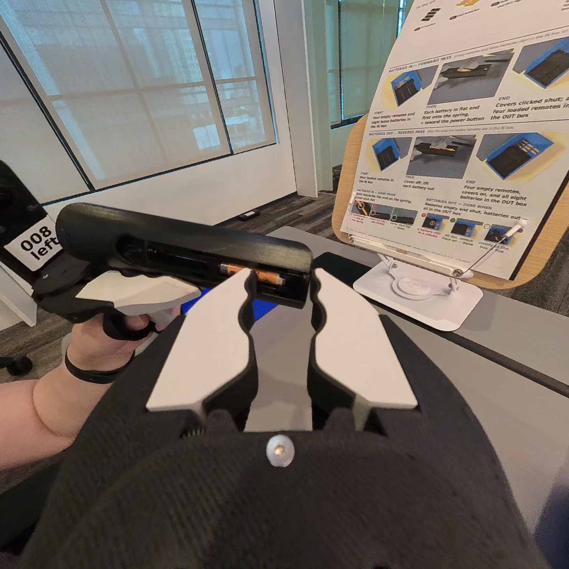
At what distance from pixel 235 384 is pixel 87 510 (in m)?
0.04

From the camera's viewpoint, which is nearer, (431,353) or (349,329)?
(349,329)

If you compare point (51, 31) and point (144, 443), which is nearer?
point (144, 443)

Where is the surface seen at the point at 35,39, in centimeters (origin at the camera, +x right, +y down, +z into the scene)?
(-183.6, -180.3, 176.0)

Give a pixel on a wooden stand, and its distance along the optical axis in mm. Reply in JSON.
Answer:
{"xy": [351, 172], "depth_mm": 478}

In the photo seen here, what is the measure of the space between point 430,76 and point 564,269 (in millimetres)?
1982

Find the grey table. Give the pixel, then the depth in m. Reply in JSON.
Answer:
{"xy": [480, 391], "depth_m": 0.349}

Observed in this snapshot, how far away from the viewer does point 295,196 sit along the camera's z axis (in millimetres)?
3761

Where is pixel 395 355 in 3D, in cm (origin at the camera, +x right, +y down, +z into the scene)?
(3.6, 2.3, 7.7)

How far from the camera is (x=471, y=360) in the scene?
0.39 m

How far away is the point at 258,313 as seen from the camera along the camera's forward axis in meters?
0.55

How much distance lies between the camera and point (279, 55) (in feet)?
9.34

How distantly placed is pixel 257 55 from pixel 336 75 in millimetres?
1405

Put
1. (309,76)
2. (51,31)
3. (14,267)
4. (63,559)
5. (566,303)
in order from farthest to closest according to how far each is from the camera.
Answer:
(309,76) > (51,31) > (566,303) > (14,267) > (63,559)

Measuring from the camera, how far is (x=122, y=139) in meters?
2.27

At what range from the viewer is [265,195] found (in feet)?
11.27

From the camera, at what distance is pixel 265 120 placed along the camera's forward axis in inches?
122.41

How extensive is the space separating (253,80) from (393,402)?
12.235 ft

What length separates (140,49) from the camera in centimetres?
213.6
